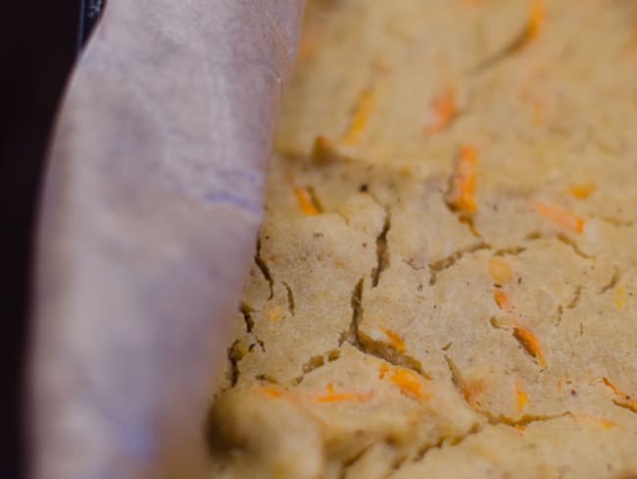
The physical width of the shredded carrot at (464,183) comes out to 0.5 centimeters.
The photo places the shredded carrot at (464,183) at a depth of 23.8 centimeters.
